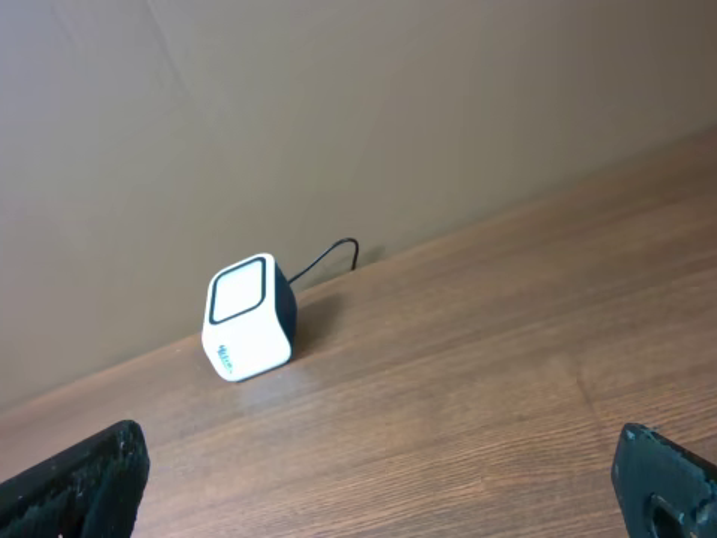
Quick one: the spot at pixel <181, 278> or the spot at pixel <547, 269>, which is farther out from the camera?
My answer is the spot at pixel <181, 278>.
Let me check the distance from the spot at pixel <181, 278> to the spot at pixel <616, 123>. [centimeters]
It comes to 60.6cm.
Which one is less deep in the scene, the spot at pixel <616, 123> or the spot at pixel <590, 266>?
That would be the spot at pixel <590, 266>.
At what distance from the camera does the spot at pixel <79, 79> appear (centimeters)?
I'd estimate 58.4cm.
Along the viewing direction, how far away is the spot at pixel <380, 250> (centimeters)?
About 66.4cm.
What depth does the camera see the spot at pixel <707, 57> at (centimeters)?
Roughly 52.9cm.
